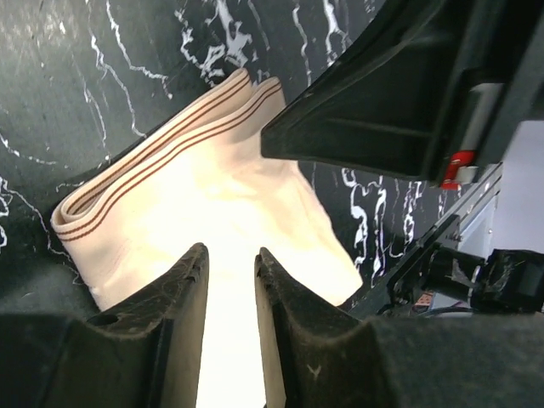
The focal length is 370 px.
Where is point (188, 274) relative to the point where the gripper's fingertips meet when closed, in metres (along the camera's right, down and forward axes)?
(-0.007, 0.001, -0.044)

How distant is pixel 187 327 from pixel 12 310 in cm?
11.7

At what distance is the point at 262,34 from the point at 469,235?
556 mm

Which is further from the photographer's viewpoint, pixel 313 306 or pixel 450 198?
pixel 450 198

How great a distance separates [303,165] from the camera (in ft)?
0.941

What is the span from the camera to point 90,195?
167 millimetres

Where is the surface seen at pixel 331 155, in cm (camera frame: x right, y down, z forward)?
(3.0, -2.4, 18.9)

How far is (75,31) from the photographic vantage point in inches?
6.02

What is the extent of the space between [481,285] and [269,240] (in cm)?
32.7

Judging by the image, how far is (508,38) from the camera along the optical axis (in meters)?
0.140

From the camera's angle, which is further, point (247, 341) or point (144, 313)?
point (247, 341)

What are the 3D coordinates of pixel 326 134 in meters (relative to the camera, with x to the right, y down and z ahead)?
(0.026, -0.034, 0.184)

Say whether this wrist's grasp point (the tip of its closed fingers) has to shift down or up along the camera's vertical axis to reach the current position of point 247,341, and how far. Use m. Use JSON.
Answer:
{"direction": "down", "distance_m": 0.078}

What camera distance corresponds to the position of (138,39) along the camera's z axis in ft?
0.572

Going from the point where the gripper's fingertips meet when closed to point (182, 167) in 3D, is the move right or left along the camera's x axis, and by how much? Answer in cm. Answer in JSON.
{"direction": "left", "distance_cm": 3.2}

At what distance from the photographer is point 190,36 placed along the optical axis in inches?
7.69

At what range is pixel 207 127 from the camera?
20.4cm

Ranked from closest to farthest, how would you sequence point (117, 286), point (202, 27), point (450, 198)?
point (117, 286) < point (202, 27) < point (450, 198)

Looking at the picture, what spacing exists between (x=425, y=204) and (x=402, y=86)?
1.146 ft

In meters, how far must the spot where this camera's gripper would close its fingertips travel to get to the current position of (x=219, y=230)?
0.080

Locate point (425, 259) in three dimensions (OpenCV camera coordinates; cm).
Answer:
(19.9, 7.3, 50.0)

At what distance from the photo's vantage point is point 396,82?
0.164 metres

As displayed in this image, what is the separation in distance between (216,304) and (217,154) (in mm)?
97

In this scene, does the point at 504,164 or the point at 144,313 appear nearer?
the point at 144,313

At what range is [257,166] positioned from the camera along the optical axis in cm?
23.3

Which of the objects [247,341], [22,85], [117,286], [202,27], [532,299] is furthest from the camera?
[532,299]

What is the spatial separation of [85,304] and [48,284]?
23mm
